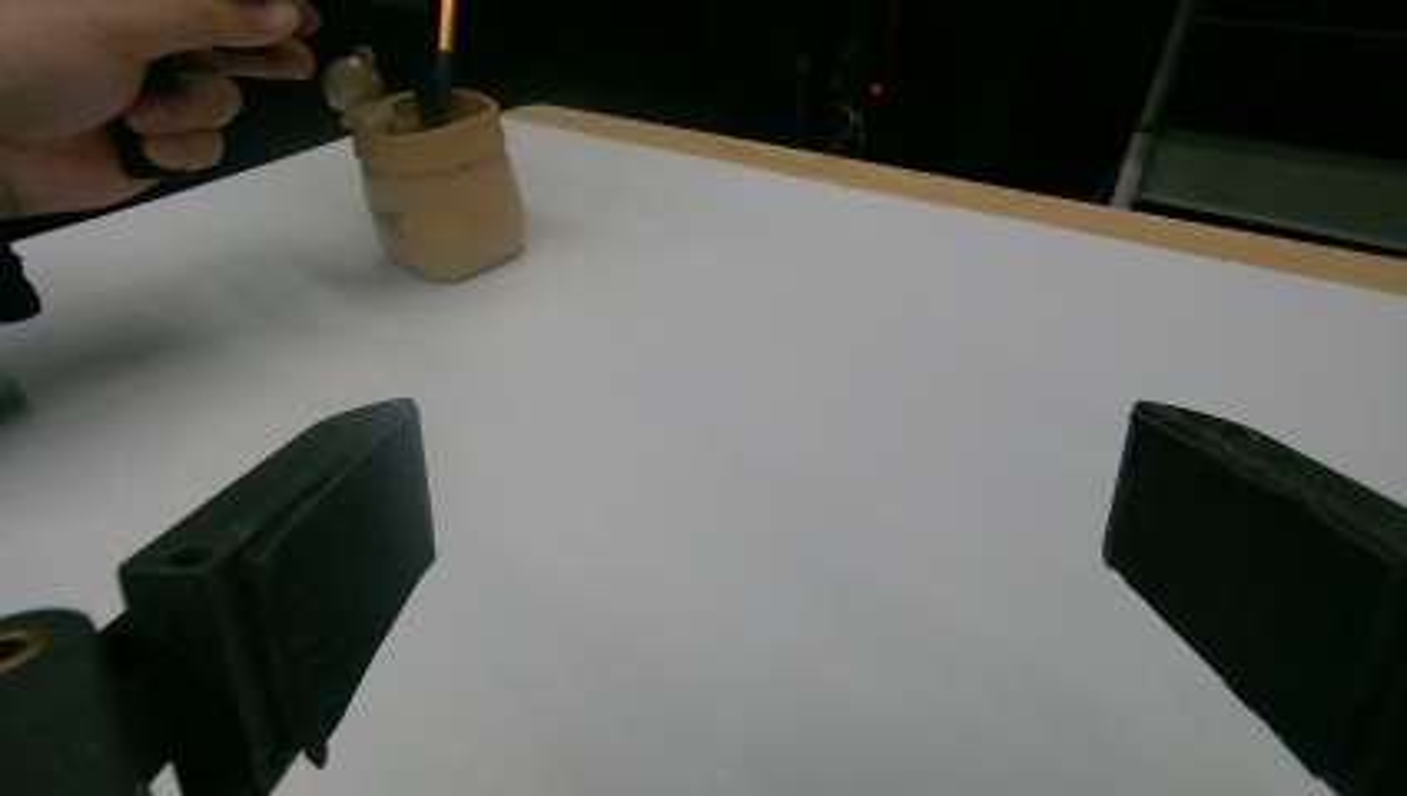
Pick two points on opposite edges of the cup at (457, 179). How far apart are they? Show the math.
Real span ≈ 7.3 cm
Edge pixels: (366, 203), (507, 167)
Span in pixels = √((507 − 366)² + (203 − 167)²) = 146 px
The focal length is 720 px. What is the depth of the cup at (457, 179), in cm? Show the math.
Distance = focal length × real span / span in pixels = 720 × 7.3 / 146 = 36.0 cm
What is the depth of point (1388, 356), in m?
0.28
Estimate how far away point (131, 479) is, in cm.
25.6
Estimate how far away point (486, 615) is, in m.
0.20
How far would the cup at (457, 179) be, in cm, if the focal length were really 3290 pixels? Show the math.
Distance = focal length × real span / span in pixels = 3290 × 7.3 / 146 = 164.5 cm
